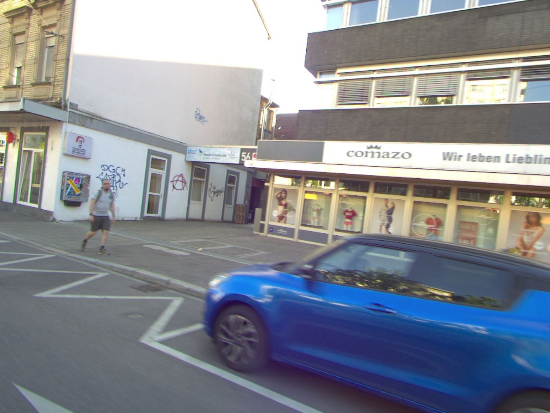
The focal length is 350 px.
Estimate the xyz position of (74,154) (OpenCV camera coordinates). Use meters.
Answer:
(-7.52, -1.86, 13.49)

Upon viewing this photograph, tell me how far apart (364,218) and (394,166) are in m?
2.53

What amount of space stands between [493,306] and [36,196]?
658 inches

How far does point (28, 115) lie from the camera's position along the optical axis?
12.7m

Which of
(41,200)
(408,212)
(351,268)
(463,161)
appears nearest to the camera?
(351,268)

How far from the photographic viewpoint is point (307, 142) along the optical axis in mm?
13347

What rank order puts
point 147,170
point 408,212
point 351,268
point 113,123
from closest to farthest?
point 351,268
point 408,212
point 113,123
point 147,170

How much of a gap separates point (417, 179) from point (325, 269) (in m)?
9.45

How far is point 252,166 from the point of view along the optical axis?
46.9 feet

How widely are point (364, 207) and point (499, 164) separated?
16.4 feet

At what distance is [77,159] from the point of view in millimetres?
13759

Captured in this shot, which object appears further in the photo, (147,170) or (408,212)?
(147,170)

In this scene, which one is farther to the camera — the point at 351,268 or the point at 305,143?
the point at 305,143

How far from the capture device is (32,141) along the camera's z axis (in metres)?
14.9

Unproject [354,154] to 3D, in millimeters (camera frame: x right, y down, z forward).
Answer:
(2823, -1768, 12412)

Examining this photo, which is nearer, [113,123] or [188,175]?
[113,123]

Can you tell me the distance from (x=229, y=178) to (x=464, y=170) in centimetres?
1417

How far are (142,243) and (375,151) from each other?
317 inches

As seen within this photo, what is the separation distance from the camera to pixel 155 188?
17930 millimetres

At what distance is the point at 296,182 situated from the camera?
54.9ft

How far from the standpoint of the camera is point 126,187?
15.7 meters

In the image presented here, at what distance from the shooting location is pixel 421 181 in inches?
471

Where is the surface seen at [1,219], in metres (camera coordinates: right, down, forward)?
(-9.31, 0.45, 12.20)
